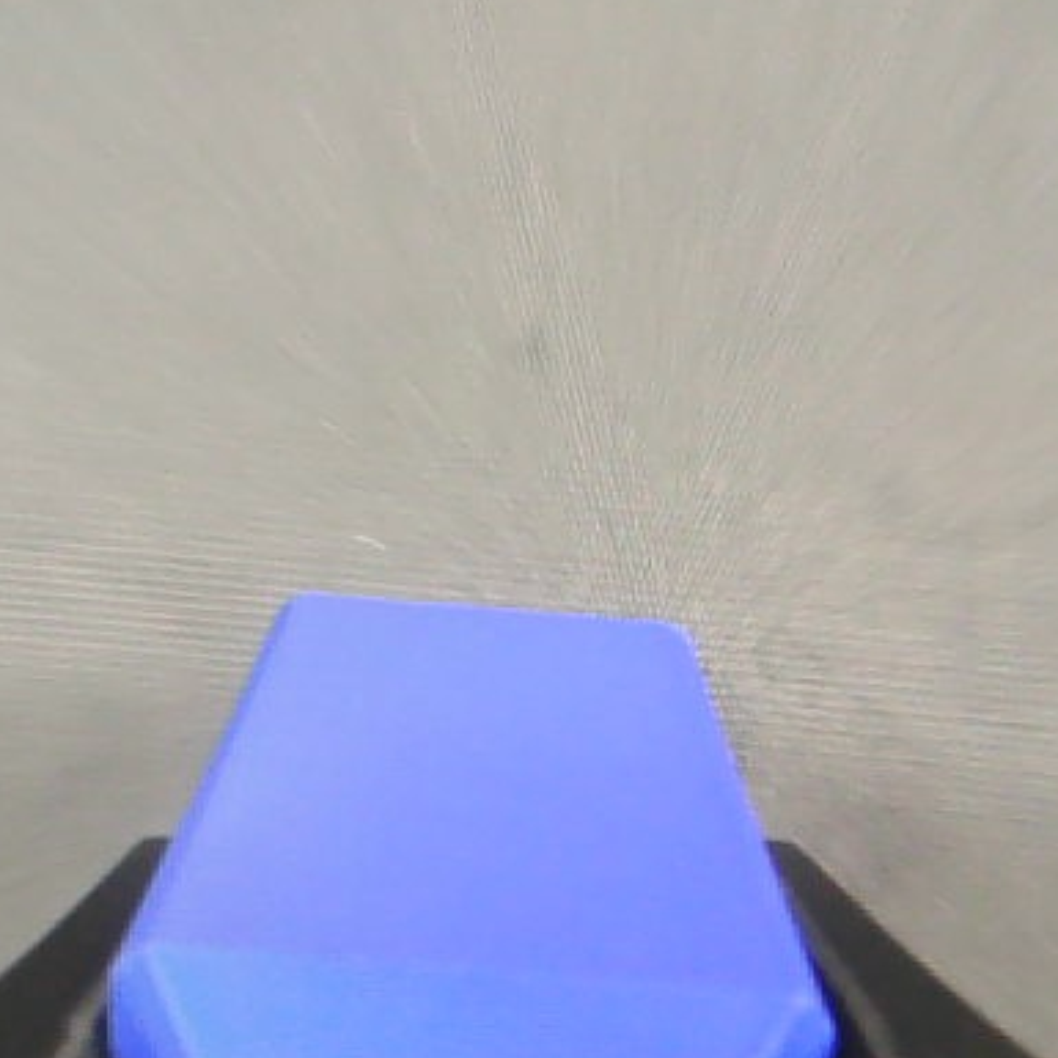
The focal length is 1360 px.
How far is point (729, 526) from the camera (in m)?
0.294
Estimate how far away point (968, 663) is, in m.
0.294
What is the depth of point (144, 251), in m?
0.291
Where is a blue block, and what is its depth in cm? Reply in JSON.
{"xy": [468, 1029], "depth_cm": 8.0}
